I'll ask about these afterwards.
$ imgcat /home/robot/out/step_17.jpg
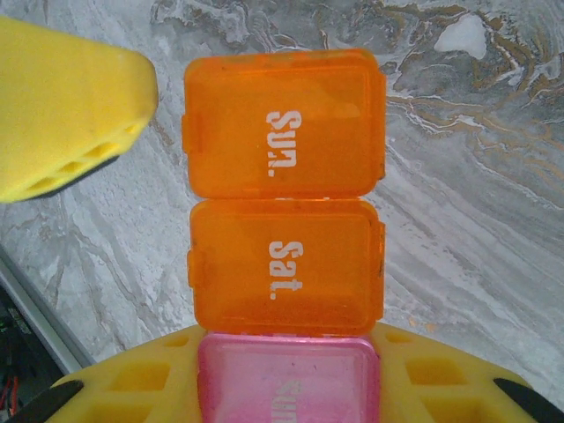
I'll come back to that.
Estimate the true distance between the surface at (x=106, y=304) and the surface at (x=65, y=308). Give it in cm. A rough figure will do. 6 cm
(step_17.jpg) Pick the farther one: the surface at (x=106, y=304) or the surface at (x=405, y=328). the surface at (x=106, y=304)
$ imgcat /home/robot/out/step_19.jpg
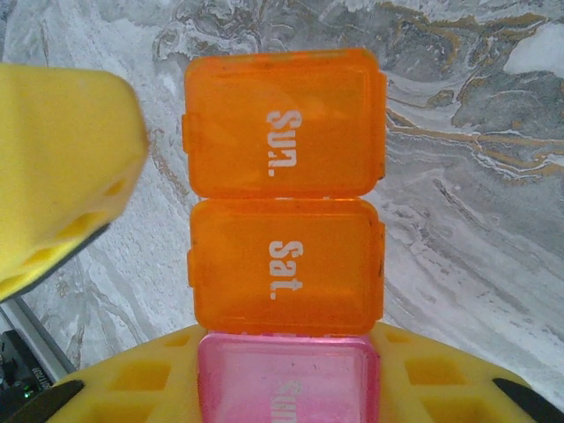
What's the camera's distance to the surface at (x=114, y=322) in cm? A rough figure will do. 26 cm
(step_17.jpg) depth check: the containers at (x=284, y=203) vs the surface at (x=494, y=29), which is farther the surface at (x=494, y=29)
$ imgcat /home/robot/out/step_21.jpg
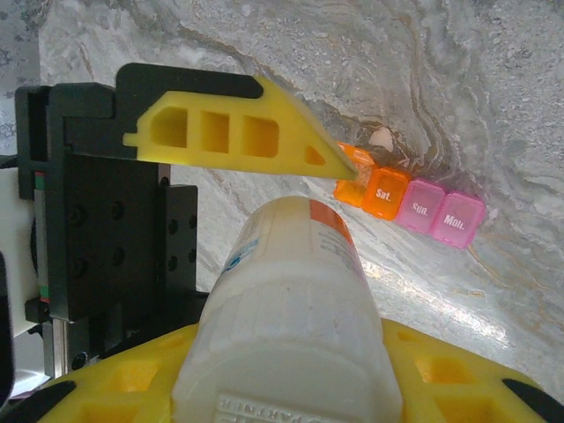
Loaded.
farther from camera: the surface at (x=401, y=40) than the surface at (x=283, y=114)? yes
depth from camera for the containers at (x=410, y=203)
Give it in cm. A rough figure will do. 27 cm
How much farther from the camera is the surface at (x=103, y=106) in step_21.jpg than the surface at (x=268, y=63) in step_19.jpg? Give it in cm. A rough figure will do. 3 cm
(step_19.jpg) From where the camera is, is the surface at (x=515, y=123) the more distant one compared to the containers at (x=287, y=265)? yes
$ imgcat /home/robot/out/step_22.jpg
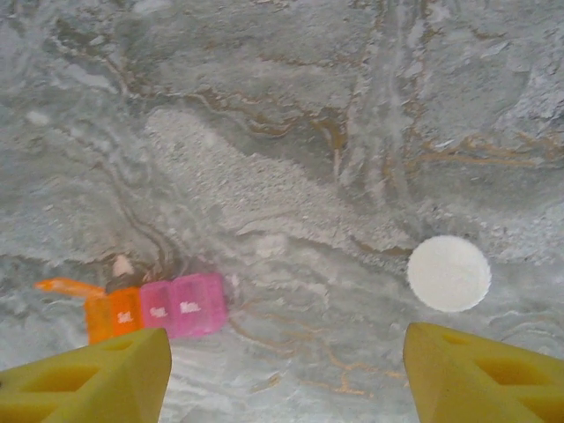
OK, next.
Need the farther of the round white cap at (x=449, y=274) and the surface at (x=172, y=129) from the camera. the surface at (x=172, y=129)
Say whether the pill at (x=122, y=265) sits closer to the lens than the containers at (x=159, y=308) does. no
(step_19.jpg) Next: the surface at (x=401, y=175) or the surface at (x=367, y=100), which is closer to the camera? the surface at (x=367, y=100)
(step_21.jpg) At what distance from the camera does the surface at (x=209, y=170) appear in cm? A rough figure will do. 40 cm
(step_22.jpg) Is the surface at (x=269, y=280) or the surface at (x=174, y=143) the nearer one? the surface at (x=269, y=280)
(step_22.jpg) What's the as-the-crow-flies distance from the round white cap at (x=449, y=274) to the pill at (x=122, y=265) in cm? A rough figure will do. 24 cm
